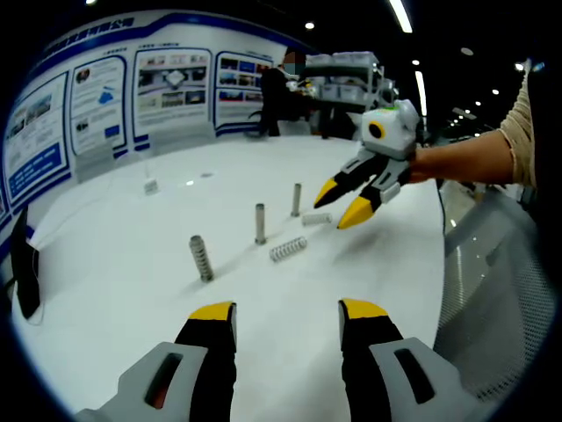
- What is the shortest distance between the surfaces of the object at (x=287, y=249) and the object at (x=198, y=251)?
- around 0.072 metres
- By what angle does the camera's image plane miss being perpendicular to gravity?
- around 61 deg
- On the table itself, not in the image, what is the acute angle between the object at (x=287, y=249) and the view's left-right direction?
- around 36 deg
